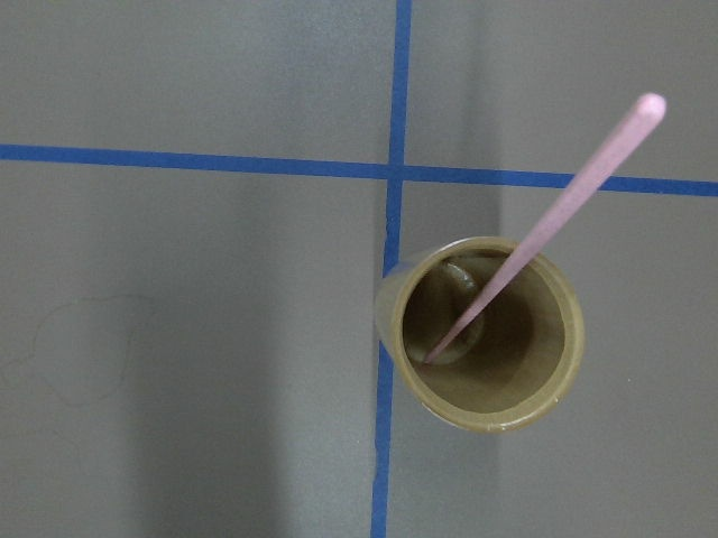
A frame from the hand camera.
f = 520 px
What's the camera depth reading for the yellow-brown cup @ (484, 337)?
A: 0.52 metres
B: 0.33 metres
B
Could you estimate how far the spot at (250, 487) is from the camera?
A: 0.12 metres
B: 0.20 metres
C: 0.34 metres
C
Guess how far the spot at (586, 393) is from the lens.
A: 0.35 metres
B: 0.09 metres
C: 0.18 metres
A
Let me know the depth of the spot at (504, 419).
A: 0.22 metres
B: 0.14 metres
A
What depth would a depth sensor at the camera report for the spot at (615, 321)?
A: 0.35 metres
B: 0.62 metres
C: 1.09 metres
A
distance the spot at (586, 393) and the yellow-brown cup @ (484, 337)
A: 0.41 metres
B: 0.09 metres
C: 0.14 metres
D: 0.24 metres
B
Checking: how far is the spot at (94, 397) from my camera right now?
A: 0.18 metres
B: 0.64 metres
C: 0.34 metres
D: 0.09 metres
C
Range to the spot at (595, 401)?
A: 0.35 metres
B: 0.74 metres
A
